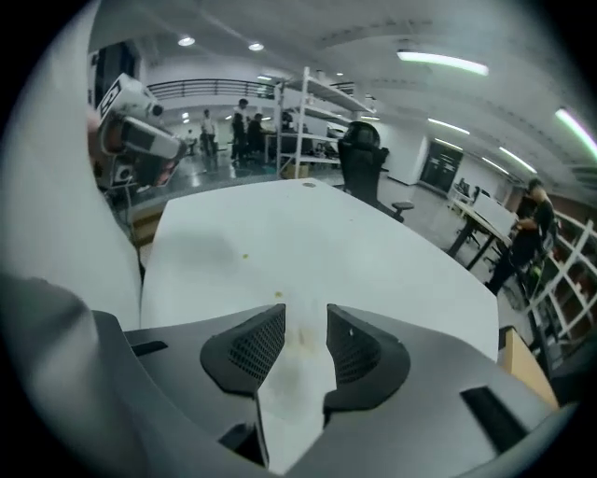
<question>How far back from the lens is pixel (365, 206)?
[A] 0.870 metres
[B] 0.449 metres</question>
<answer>B</answer>
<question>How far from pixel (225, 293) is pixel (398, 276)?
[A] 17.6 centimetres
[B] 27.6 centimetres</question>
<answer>B</answer>
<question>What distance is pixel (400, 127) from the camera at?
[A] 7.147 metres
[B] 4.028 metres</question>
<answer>B</answer>
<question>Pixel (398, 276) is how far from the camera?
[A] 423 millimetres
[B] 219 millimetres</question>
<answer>B</answer>
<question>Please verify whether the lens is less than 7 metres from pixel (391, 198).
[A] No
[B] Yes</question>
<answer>B</answer>
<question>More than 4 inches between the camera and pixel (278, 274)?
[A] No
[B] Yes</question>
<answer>B</answer>
